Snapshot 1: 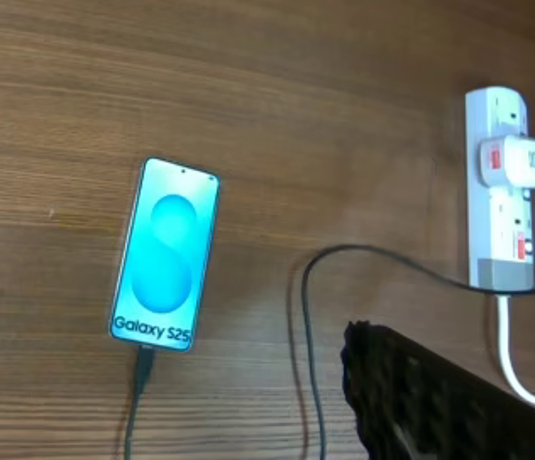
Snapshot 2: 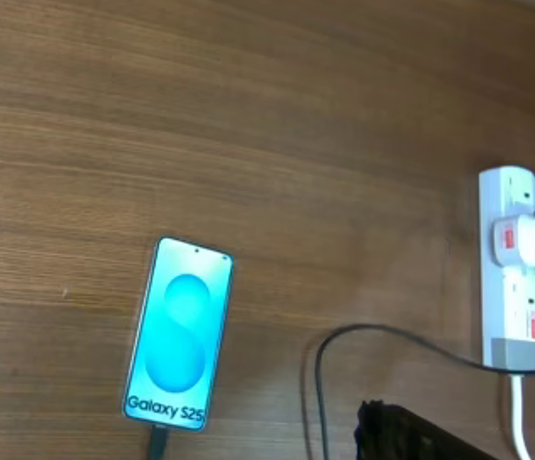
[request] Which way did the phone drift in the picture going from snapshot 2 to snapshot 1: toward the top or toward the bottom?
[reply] toward the top
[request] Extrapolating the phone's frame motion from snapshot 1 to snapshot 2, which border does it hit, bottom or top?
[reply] bottom
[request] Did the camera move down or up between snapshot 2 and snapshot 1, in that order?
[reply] down
